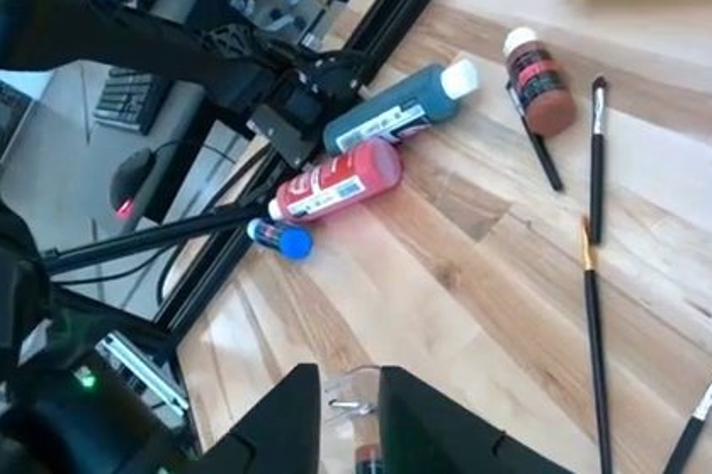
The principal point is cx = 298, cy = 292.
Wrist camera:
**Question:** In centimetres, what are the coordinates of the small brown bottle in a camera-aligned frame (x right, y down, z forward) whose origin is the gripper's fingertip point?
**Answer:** [16.8, -17.6, 29.8]

